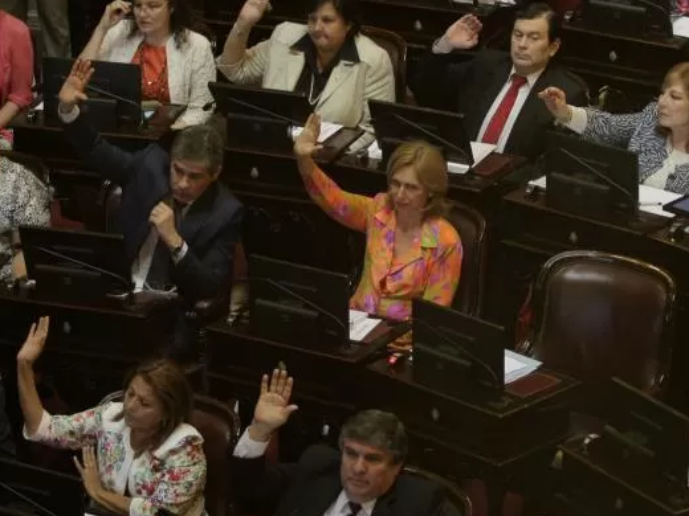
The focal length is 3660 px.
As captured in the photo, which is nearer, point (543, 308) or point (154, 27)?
point (543, 308)

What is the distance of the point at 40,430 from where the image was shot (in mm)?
10699

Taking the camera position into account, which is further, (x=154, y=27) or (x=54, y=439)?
(x=154, y=27)

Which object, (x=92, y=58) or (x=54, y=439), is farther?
(x=92, y=58)

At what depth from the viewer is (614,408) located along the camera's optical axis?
9.91 m

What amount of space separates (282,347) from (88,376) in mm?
1032

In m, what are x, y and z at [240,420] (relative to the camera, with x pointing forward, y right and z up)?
(11.53, -0.33, -0.51)

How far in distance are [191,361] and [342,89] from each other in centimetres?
228

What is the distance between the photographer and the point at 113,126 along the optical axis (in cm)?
1359

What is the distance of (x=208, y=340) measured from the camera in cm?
1136

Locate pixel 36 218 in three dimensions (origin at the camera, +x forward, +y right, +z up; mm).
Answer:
(12831, -1078, 137)

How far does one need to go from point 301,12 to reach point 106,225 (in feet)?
8.23

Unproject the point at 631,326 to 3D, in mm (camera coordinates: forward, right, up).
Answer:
(11395, 893, -213)

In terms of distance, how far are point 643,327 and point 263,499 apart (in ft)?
5.35

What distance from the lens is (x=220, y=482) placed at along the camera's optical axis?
34.0ft

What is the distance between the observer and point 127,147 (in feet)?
44.5

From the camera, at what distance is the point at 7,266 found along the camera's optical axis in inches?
492

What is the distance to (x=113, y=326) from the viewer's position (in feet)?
38.2

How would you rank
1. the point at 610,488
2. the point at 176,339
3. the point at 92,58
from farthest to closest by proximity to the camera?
the point at 92,58 > the point at 176,339 > the point at 610,488

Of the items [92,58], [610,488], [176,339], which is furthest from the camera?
[92,58]

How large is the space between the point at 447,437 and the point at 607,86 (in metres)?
4.10

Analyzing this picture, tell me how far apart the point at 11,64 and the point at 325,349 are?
375 cm

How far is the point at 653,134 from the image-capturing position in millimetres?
12989
